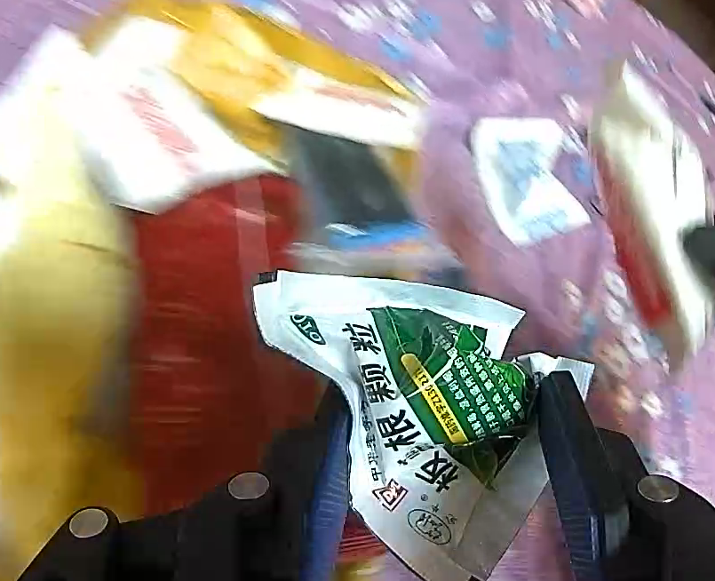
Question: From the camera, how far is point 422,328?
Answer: About 11.6cm from the camera.

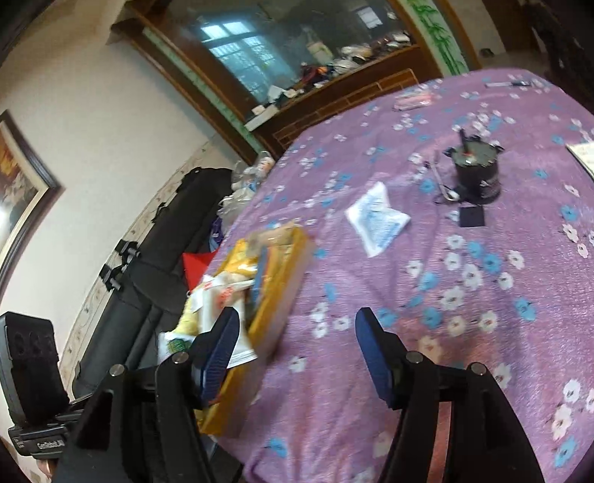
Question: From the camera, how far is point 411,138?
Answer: About 36.5cm from the camera.

